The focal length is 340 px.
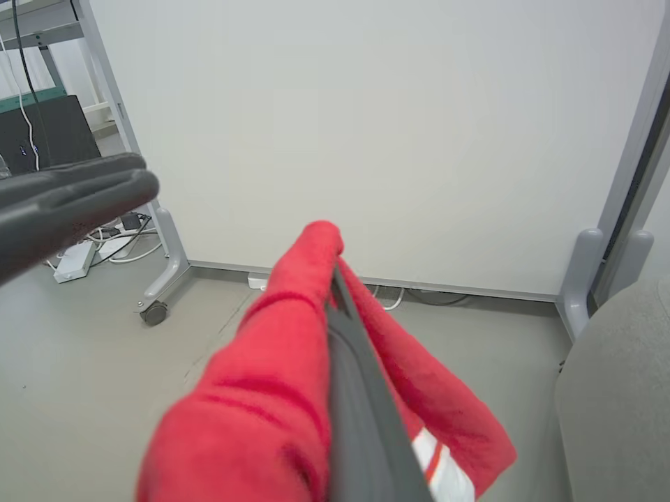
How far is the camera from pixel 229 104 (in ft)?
2.207

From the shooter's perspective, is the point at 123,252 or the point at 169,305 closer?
the point at 169,305

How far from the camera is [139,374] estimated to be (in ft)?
2.379

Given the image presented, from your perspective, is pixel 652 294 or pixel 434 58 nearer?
pixel 652 294

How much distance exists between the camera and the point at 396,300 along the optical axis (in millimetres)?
873

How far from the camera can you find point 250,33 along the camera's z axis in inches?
23.23

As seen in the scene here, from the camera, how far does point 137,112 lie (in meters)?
0.732

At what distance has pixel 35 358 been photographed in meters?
0.780

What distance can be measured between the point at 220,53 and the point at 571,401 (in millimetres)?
787

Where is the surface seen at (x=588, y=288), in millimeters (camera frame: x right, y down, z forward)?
(516, 77, 707)

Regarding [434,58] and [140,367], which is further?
[140,367]

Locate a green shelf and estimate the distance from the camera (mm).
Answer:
[3, 105], 1252 mm

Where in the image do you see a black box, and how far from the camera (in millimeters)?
(40,132), 1450 millimeters

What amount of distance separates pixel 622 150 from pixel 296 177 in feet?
1.887

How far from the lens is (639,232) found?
62.0 centimetres

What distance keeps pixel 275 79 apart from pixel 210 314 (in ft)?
1.923

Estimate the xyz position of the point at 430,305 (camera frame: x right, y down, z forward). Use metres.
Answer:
(0.232, 0.134, 0.850)

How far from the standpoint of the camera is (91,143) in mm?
1774

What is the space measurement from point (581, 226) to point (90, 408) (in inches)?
40.41
